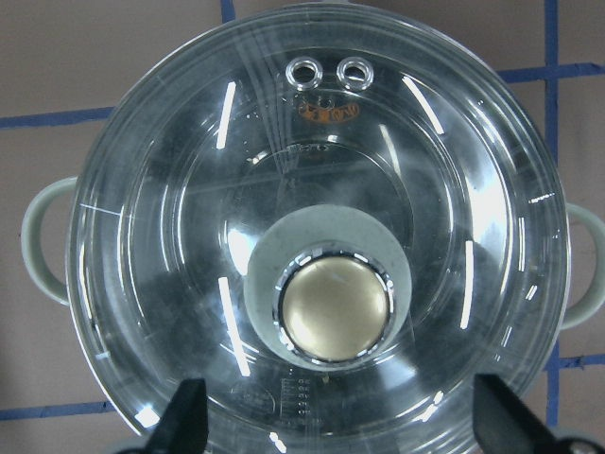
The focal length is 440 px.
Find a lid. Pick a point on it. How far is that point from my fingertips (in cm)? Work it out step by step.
Where the fingertips would meet: pixel (336, 385), depth ≈ 16.0 cm
Lid: pixel (319, 227), depth ≈ 16.9 cm
Ahead = object depth - fingertip depth = 16.9 - 16.0 = 0.9 cm
Right of the fingertips ≈ -0.6 cm
Down from the fingertips ≈ -5.7 cm
Straight-line distance = √(ahead² + right² + down²) = √(0.9² + (-0.6)² + (-5.7)²) = 5.8 cm
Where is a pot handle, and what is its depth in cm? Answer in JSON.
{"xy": [39, 270], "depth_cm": 22.8}
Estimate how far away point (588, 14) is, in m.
0.325
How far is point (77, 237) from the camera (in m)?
0.207
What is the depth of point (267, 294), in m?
0.169
